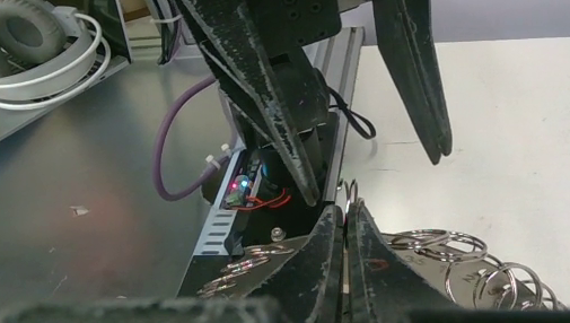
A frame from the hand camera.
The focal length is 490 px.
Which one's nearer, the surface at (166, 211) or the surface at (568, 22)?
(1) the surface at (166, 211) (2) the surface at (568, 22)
1
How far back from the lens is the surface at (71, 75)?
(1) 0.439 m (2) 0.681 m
2
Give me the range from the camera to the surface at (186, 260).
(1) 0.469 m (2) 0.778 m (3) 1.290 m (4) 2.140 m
1
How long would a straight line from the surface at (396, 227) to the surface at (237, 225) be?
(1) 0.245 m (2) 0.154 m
2
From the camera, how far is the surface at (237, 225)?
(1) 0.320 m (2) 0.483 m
2
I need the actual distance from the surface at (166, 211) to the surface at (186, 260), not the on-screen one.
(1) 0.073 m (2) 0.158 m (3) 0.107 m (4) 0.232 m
1
